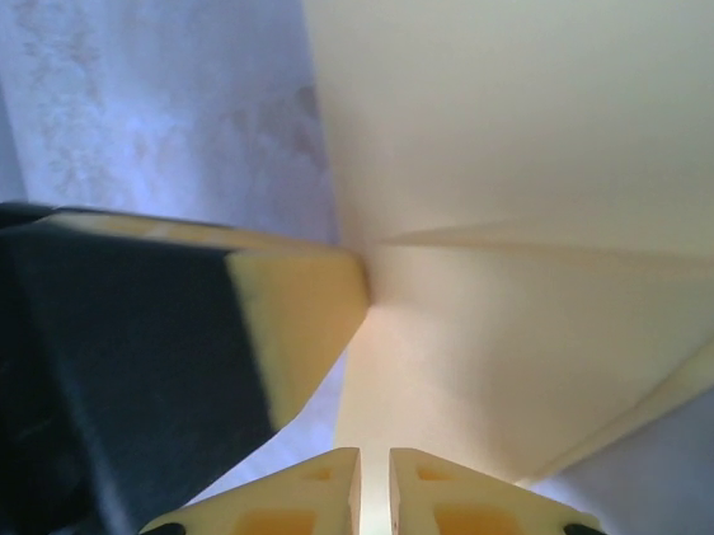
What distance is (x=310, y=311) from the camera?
9.7 centimetres

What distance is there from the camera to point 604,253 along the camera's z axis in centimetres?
7.5

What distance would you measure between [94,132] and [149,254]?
0.739 ft

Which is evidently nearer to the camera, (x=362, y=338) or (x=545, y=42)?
(x=545, y=42)

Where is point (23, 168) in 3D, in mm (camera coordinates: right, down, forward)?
(-302, -90, 462)

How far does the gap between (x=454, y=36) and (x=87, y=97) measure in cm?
23.8

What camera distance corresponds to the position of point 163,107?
0.623ft

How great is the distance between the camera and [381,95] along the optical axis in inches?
4.07

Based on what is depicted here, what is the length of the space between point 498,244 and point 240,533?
0.202 feet

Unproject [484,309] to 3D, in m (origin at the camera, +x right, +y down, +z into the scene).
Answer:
(0.024, 0.008, 0.094)

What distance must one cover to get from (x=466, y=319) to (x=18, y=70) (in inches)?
16.63

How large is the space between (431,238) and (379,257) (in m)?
0.017

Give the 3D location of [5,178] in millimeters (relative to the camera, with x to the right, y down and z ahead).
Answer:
(-333, -84, 484)

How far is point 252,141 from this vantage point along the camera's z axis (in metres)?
0.147

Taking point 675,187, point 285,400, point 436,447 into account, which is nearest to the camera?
point 675,187

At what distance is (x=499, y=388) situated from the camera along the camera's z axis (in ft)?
0.313

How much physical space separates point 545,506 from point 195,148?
15.6 cm

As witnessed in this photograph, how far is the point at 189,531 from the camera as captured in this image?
0.062 m

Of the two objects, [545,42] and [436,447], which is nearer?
[545,42]

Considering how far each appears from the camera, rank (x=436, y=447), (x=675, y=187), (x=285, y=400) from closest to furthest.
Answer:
1. (x=675, y=187)
2. (x=285, y=400)
3. (x=436, y=447)

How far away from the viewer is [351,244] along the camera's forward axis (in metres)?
0.121

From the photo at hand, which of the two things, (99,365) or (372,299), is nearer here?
(99,365)

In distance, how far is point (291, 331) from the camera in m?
0.091
